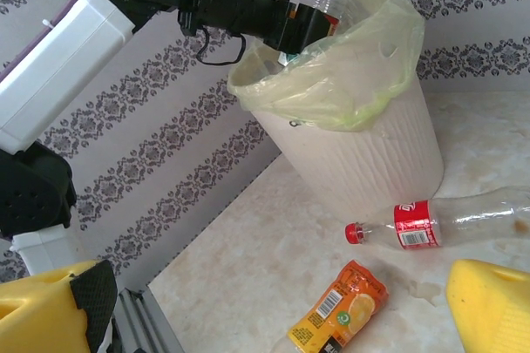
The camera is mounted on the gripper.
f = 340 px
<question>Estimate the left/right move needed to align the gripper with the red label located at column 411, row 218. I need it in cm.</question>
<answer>Right 17.4 cm.</answer>
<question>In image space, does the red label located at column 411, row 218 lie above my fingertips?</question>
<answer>Yes.</answer>
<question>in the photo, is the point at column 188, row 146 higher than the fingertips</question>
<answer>Yes.</answer>
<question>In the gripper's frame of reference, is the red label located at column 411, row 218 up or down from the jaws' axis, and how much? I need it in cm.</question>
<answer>Down 20.5 cm.</answer>
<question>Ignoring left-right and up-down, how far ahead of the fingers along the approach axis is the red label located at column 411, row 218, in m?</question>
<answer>0.292 m.</answer>
